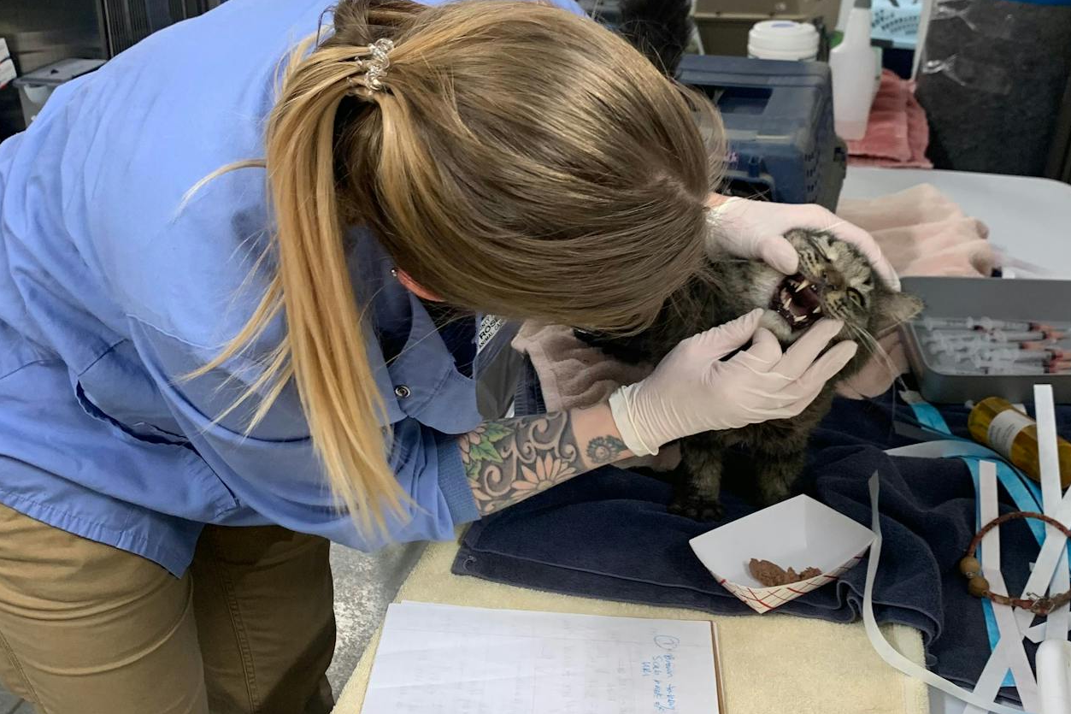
How far apart, point to point, are the paper food boat @ x=782, y=546 and point x=977, y=435 (cm)?
Between the paper food boat @ x=782, y=546 and point x=977, y=435, the distance is 25.0 cm.

Give the depth of the plastic tub relative to the camera. I need it in cm.
From the viewpoint of this photo, the plastic tub is 140.2 cm away.

the depth at the white latex glove @ x=727, y=382 (cm)?
Along the camera's viewing axis, the white latex glove @ x=727, y=382 is 102.9 cm out.

Which one is less deep in the scene, the spray bottle or the paper food boat?
From the camera's viewpoint, the closer of the spray bottle and the paper food boat is the paper food boat.

Need to know the nearer one: point x=532, y=112 or point x=977, y=435.
Comparing how far point x=532, y=112 and point x=977, y=435 are from the camera, the nearer is point x=532, y=112.

60 cm — is point x=665, y=236 closer than that to the camera?
no

What's the range from the camera to point x=614, y=66 (cm)?
The distance between the lens and point x=614, y=66 is 84.1 cm.

